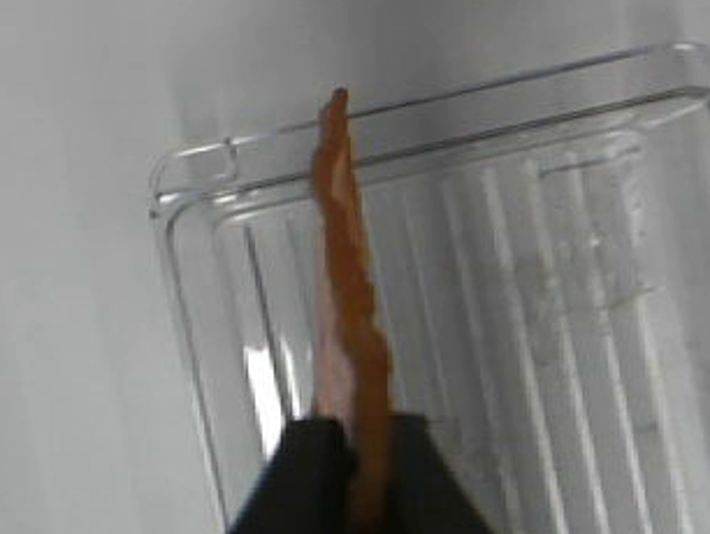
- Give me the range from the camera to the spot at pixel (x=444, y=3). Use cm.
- Somewhere near 30.5 cm.
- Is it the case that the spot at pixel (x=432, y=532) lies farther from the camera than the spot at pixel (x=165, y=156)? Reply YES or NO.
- NO
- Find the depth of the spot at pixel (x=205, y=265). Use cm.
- Somewhere near 31.2 cm.
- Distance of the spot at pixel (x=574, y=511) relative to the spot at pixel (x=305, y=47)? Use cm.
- Approximately 14.7 cm.
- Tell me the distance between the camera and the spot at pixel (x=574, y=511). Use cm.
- The spot at pixel (x=574, y=511) sits about 32.1 cm away.
